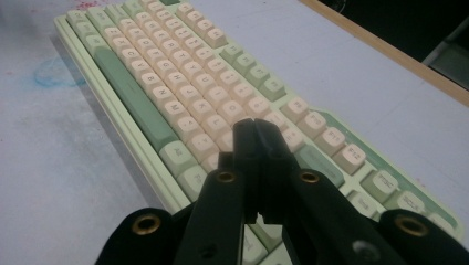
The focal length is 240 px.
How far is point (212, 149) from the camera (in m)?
0.17
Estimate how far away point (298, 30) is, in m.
0.36
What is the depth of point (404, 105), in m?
0.29
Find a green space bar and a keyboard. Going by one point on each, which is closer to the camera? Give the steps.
Green space bar: pixel (158, 133), depth ≈ 16.7 cm
Keyboard: pixel (178, 81), depth ≈ 20.1 cm
Compare the depths: 16.7 < 20.1
Closer: green space bar
